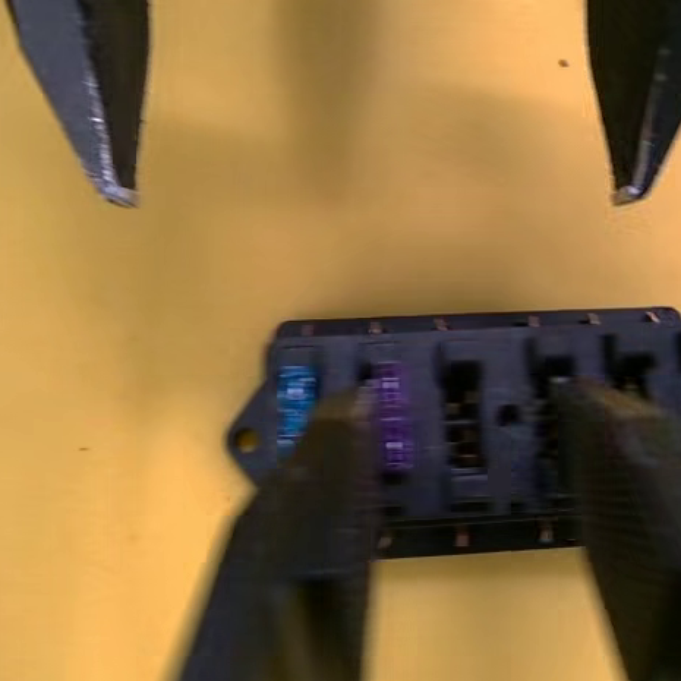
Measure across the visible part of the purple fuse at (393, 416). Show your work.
Actual span: about 2.0 cm
Opposite edges: (389, 363), (398, 474)
Span in pixels = sqrt((398 - 389)^2 + (474 - 363)^2) = 111 px
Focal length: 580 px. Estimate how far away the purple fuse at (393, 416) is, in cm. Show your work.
Distance from the camera = focal length * actual span / span in pixels = 580 * 2.0 / 111 = 10.5 cm
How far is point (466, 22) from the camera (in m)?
0.149
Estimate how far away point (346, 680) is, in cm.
6.7
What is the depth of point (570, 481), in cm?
10.0
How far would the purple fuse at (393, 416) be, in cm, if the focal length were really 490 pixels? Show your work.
Distance from the camera = focal length * actual span / span in pixels = 490 * 2.0 / 111 = 8.8 cm
